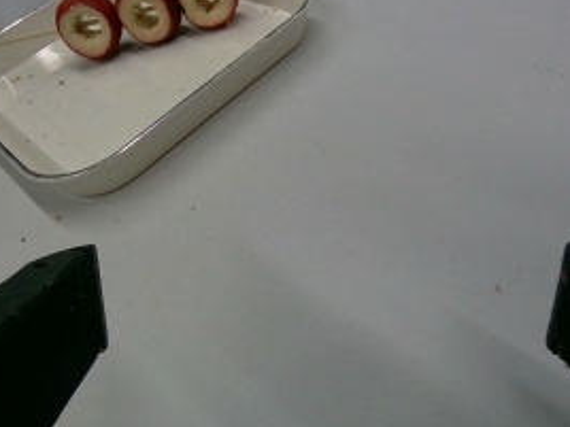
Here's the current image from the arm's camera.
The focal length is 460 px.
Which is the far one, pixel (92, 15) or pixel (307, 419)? Pixel (92, 15).
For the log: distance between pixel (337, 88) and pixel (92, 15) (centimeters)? 12.8cm.
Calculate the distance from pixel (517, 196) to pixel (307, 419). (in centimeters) 9.1cm.
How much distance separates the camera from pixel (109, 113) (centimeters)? 20.9cm.
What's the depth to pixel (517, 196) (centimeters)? 14.1cm.
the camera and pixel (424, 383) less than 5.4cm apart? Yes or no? No.
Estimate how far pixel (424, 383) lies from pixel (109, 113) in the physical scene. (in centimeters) 17.2cm.
